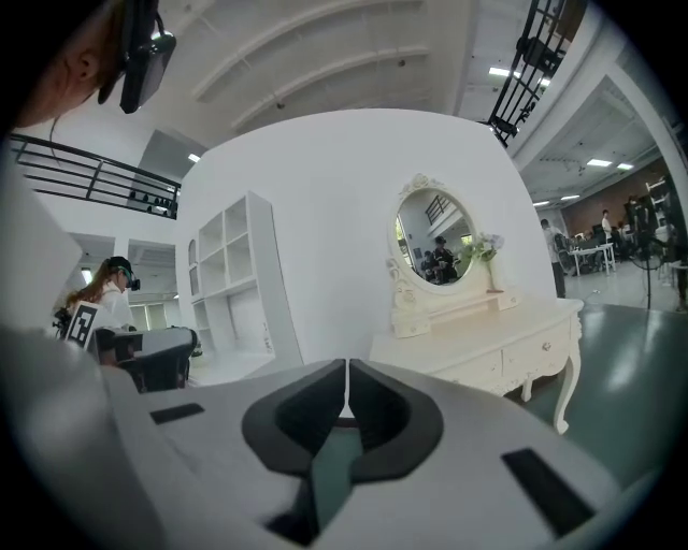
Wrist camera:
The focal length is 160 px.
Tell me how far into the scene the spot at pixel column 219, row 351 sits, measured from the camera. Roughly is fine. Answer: 1036 mm
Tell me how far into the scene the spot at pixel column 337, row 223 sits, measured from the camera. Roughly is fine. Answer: 891 mm
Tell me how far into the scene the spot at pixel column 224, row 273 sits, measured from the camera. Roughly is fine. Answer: 1210 mm
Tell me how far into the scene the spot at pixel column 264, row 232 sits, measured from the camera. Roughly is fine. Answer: 953 mm
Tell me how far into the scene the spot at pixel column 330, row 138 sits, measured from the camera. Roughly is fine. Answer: 955 mm
